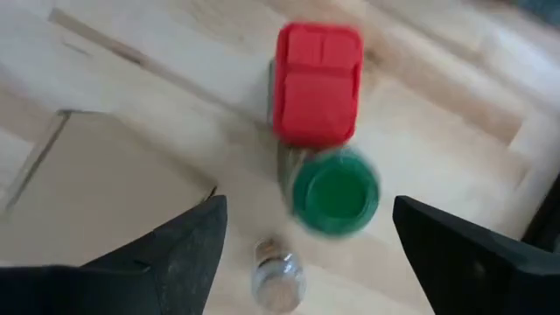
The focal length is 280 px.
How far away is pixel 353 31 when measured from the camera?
0.510 feet

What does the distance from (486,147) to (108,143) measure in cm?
31.1

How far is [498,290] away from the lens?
6.1 cm

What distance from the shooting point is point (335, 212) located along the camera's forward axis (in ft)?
0.46

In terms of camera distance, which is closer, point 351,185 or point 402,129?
point 351,185

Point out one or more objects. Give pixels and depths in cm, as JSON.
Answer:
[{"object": "green-lidded jar", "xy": [332, 194], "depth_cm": 13.8}]

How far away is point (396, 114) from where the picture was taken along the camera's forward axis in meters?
0.25

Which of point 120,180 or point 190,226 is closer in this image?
point 190,226

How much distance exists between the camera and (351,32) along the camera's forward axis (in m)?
0.15

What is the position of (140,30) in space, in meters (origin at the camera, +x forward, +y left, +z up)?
(0.217, 0.112, 0.099)

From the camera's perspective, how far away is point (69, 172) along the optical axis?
7.00 inches

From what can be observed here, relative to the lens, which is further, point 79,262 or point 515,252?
point 79,262

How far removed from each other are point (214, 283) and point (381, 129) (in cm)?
20.1

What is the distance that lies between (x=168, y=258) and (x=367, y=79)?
222 mm

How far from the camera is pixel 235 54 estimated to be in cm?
22.7

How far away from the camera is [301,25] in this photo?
15.3cm

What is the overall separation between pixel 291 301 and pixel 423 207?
14.0 cm

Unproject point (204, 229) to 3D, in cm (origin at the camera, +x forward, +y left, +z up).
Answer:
(8.3, 2.4, -2.1)
